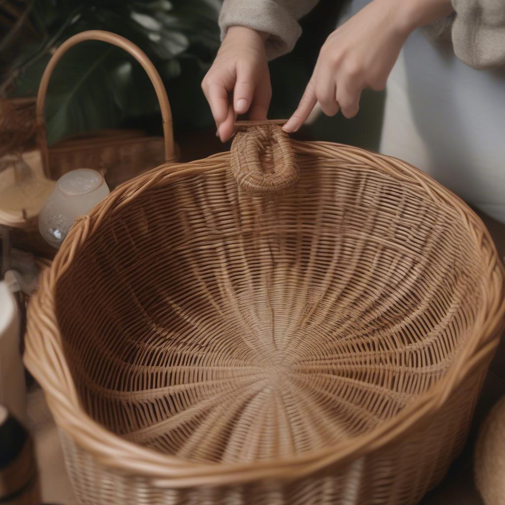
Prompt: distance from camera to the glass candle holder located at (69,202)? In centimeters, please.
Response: 124.5

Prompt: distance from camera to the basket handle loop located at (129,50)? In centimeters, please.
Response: 121.6

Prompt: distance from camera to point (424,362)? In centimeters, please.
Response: 111.8

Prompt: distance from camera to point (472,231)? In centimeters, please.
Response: 106.5

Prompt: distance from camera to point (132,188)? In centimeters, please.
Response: 115.3

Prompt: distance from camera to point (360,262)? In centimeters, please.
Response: 125.2

